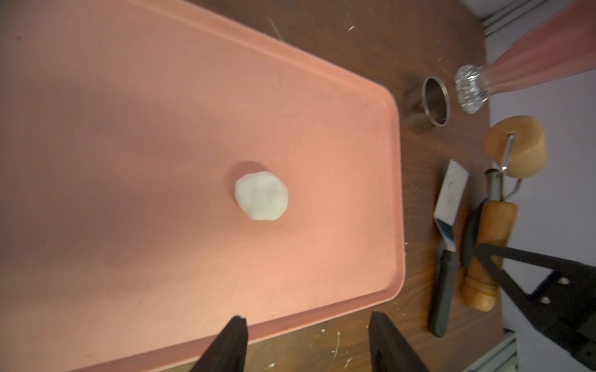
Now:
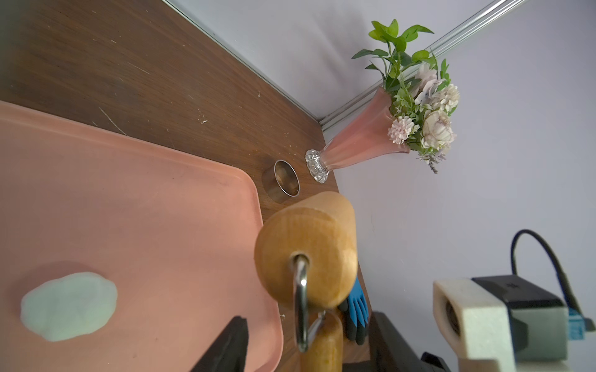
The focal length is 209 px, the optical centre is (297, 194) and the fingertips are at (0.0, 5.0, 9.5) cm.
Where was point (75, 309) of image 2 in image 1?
[266, 199]
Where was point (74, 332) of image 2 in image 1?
[264, 216]
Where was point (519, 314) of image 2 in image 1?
out of view
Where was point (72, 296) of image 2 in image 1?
[264, 189]
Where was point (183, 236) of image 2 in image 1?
[329, 156]
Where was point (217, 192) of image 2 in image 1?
[358, 114]
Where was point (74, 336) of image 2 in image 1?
[263, 219]
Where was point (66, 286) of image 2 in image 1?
[260, 180]
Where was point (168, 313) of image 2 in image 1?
[316, 221]
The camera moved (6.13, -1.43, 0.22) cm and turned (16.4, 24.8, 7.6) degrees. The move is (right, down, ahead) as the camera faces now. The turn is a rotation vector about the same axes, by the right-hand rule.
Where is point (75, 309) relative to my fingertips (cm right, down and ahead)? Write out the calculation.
Same point in image 1: (266, 199)
Lens distortion: small
Without the rotation = (266, 199) rotated by (-16.4, -24.8, -7.6) degrees = (160, 281)
Shift in x = 160 - 75 = 85 px
Pixels from centre = 160 - 297 = -137 px
Depth = (focal length × move right - pixels from centre × move ahead) / shift = (209 × 6.13 - (-137) × 0.22) / 85 = (1281.17 - (-30.14)) / 85 = 1311.31 / 85 = 15.4 cm
Right of the camera ≈ -16.5 cm
Down from the camera ≈ 7.9 cm
From the fingertips = (right, down, depth) - fingertips = (-16.5, 7.9, 15.4) - (0.0, 5.0, 9.5) = (-16.5, 2.9, 5.9) cm
Is that point where the fingertips would close? no
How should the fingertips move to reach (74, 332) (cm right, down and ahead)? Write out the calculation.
Same point in image 1: (264, 216)
Lens distortion: small
Without the rotation = (264, 216) rotated by (-16.4, -24.8, -7.6) degrees = (158, 305)
Shift in x = 158 - 74 = 84 px
Pixels from centre = 158 - 297 = -139 px
Depth = (focal length × move right - pixels from centre × move ahead) / shift = (209 × 6.13 - (-139) × 0.22) / 84 = (1281.17 - (-30.58)) / 84 = 1311.75 / 84 = 15.6 cm
Right of the camera ≈ -16.8 cm
Down from the camera ≈ 9.7 cm
From the fingertips = (right, down, depth) - fingertips = (-16.8, 9.7, 15.6) - (0.0, 5.0, 9.5) = (-16.8, 4.7, 6.1) cm
Is that point where the fingertips would close? no
